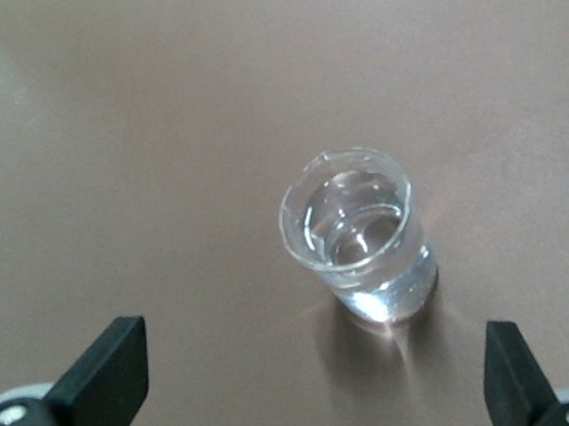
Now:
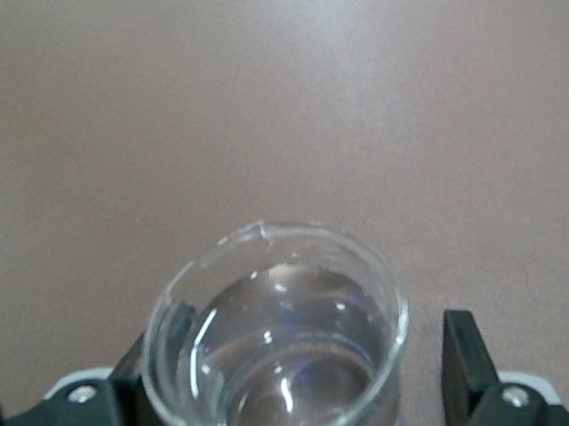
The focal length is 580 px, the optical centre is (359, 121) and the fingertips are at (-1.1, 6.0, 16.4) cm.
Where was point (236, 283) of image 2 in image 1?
[318, 189]
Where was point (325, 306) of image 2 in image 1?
[368, 190]
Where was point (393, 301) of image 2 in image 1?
[403, 180]
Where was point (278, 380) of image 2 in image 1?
[355, 235]
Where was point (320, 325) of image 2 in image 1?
[369, 200]
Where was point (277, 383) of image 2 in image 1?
[355, 237]
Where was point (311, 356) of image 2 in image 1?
[370, 219]
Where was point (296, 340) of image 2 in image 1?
[360, 211]
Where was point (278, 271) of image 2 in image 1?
[338, 177]
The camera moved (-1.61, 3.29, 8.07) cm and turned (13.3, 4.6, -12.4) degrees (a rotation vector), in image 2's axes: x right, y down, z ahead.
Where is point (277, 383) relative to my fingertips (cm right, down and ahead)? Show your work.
In image 1: (355, 237)
Lens distortion: small, but the point shifts too little to triangulate reliably
Estimated depth: about 14.5 cm
Right of the camera = (x - centre x) * depth / focal length = (277 - 359) * 14.5 / 580 = -2.0 cm
Down from the camera = (y - centre y) * depth / focal length = (383 - 121) * 14.5 / 580 = 6.5 cm
From the fingertips = (right, down, depth) - fingertips = (-2.0, 6.5, 14.5) - (-1.1, 6.0, 16.4) = (-0.9, 0.5, -1.9) cm
If I closed now, would that point be between the fingertips? yes
